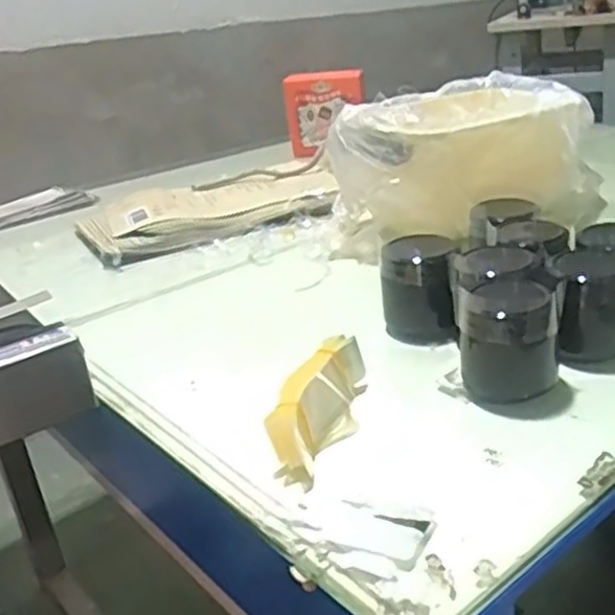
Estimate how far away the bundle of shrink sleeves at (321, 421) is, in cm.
49.8
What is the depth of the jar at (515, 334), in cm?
52.6
